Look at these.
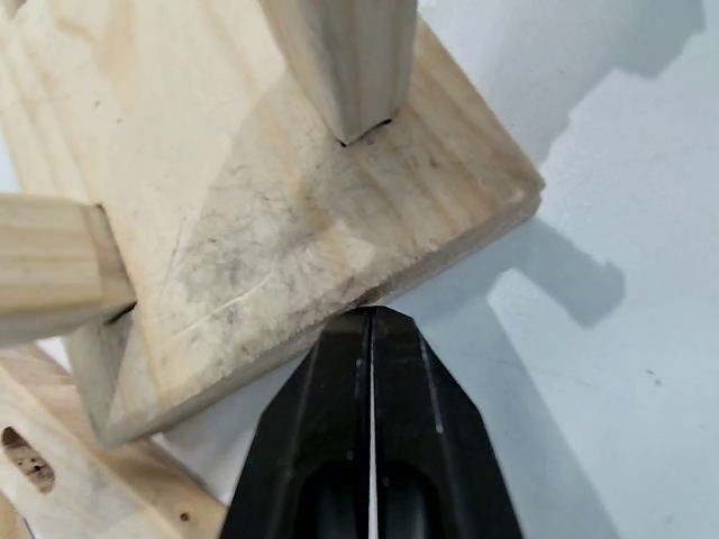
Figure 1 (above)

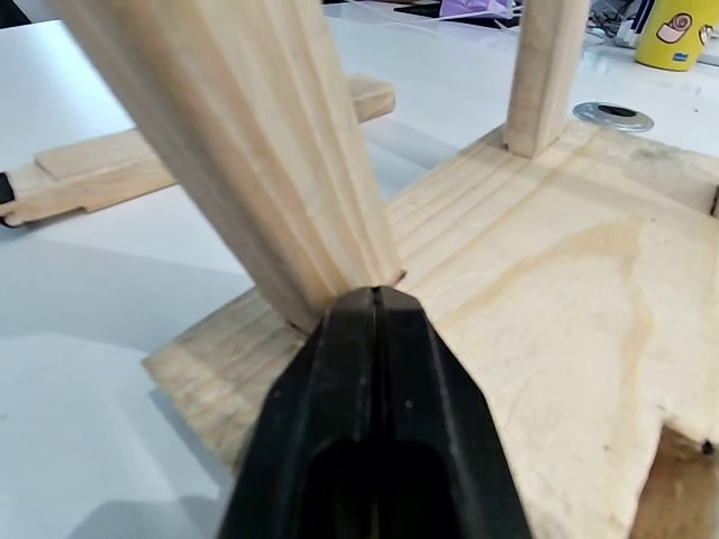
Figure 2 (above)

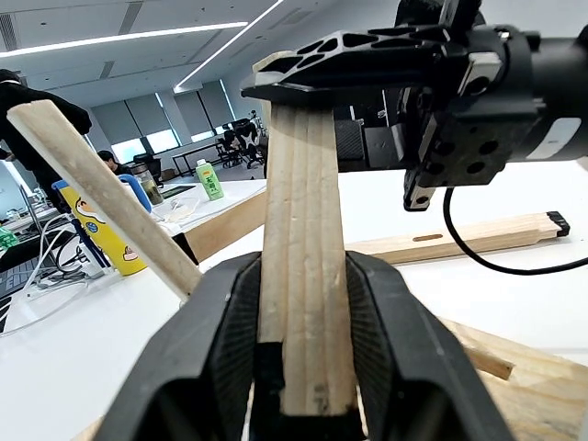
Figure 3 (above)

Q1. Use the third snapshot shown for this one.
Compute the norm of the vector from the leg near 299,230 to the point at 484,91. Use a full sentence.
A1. In the real scene, the leg near 299,230 and the point at 484,91 are separated by 92 mm, point to point.

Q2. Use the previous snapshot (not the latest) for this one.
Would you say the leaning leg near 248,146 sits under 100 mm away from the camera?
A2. yep

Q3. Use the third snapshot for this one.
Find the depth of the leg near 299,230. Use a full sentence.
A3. The distance between the lens and the leg near 299,230 is 91 mm.

